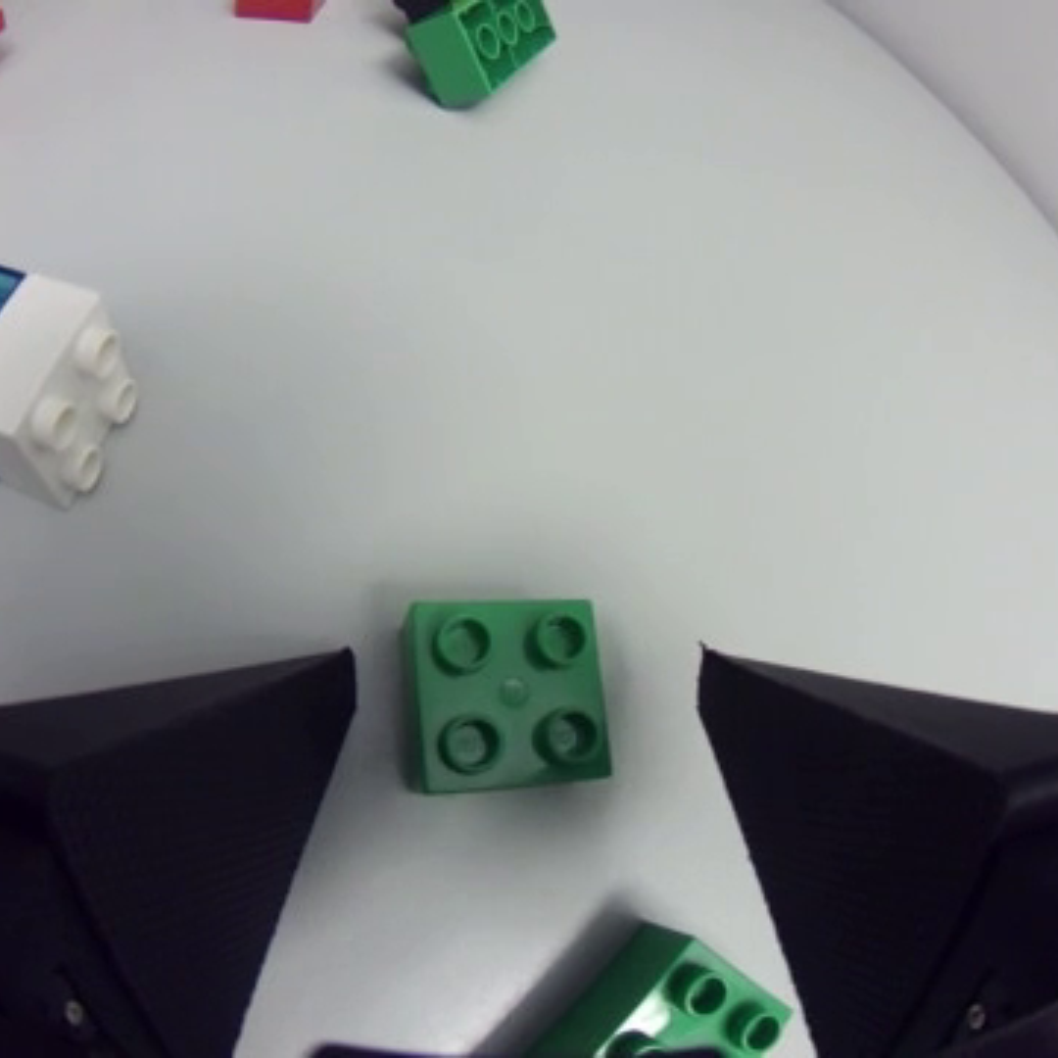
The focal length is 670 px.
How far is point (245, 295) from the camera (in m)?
0.142
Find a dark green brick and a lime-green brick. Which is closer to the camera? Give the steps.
Dark green brick: pixel (506, 703), depth ≈ 10.3 cm
Lime-green brick: pixel (480, 39), depth ≈ 18.1 cm
Comparison: 10.3 < 18.1
Answer: dark green brick
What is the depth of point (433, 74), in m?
0.180
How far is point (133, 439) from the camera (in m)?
0.120
